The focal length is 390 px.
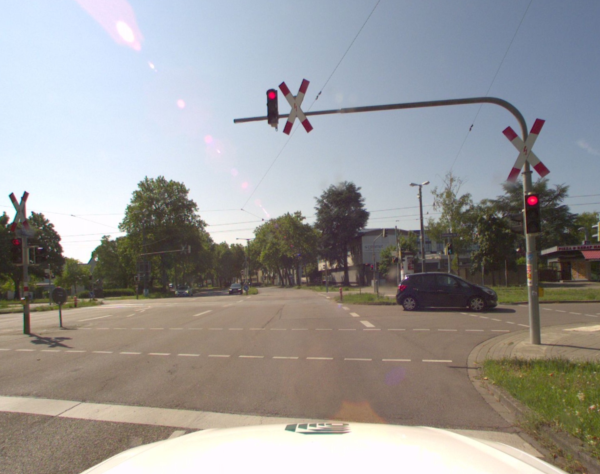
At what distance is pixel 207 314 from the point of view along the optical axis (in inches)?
700

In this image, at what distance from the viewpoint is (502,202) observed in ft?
226

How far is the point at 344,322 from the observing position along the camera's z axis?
12962mm

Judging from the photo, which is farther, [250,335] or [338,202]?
[338,202]

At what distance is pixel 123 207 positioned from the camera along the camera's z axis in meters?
59.8

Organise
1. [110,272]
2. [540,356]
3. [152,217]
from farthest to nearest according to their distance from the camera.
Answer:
[110,272] > [152,217] > [540,356]

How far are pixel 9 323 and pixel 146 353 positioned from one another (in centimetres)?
1421

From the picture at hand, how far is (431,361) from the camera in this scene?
6630mm

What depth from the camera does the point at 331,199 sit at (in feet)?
222

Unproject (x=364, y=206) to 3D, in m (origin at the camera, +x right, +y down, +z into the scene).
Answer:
(11.46, -5.14, 69.25)

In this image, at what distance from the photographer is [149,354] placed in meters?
8.10

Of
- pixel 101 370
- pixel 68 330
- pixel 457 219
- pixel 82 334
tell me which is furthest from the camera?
pixel 457 219

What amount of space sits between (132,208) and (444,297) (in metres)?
54.2

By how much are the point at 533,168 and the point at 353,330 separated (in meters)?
5.86

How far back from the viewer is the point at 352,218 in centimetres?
6537

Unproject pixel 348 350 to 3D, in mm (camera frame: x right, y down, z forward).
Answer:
(1000, 2292, 7773)

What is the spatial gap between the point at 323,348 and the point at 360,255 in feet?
198

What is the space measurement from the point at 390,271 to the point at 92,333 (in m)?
47.7

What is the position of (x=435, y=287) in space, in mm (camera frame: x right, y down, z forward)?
(5602, 2067, 15780)

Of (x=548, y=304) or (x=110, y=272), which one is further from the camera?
(x=110, y=272)

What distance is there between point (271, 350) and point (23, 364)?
474cm

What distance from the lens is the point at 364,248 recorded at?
218 ft
